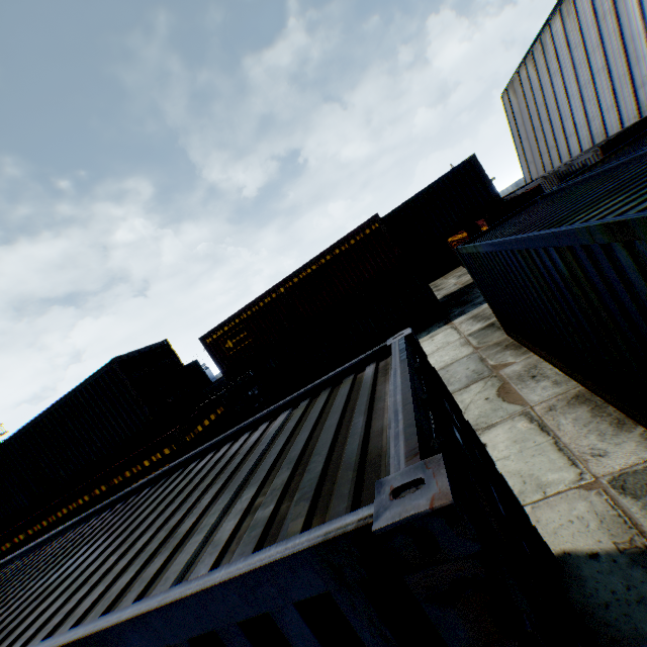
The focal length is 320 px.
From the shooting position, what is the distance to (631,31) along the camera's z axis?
54.0ft

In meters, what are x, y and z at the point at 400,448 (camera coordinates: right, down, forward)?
(0.34, 0.54, 1.41)

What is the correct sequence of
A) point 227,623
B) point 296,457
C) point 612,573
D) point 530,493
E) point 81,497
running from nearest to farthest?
point 227,623 < point 296,457 < point 612,573 < point 530,493 < point 81,497

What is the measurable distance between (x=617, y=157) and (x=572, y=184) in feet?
4.69

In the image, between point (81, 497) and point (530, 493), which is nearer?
point (530, 493)

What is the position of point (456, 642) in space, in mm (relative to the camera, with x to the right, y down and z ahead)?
(444, 1066, 1081)

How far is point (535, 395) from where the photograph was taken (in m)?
6.29

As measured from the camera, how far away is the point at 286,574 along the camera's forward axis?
1229mm

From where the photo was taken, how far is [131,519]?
11.4ft

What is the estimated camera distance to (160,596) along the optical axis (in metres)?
1.47

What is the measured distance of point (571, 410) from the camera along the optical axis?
5375 mm

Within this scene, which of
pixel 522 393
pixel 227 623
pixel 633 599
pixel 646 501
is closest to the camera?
pixel 227 623

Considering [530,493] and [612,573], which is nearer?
[612,573]

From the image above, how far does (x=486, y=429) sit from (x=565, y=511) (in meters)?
2.30

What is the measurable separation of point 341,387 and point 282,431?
729 mm

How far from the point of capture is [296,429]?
3.02 m

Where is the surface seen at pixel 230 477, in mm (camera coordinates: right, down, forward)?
(-818, 1363, 2859)

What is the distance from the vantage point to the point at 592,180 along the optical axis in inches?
250

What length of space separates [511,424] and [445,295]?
609 inches

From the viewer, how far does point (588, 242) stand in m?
3.10

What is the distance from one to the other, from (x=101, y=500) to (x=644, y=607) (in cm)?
1318

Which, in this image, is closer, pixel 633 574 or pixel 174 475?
pixel 633 574

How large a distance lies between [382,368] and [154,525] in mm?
2481
